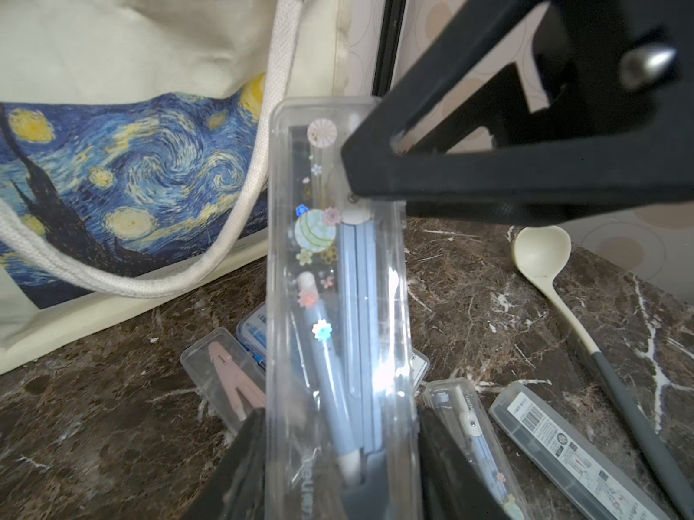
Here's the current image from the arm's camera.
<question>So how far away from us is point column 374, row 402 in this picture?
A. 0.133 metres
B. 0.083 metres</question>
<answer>B. 0.083 metres</answer>
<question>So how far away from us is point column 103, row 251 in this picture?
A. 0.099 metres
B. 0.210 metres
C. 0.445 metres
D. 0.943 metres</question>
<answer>B. 0.210 metres</answer>
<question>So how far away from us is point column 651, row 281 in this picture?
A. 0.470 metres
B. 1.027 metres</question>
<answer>A. 0.470 metres</answer>
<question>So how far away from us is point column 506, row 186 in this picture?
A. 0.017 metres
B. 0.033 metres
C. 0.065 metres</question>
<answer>C. 0.065 metres</answer>
